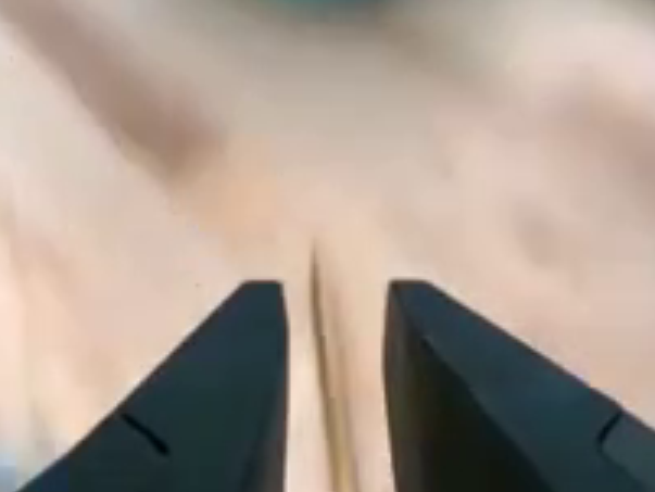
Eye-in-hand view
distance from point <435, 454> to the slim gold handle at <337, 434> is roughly 22 centimetres
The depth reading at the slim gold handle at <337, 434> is 30 centimetres.
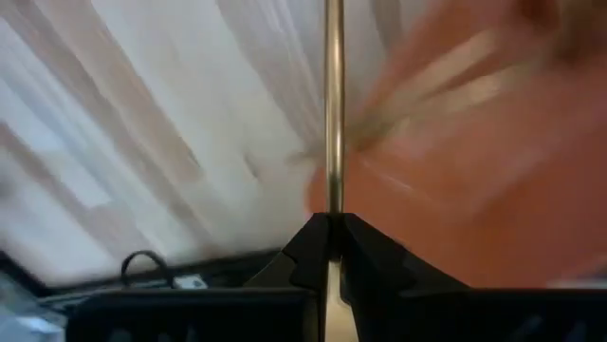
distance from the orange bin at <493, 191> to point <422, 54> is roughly 12 centimetres
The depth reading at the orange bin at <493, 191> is 23 centimetres.
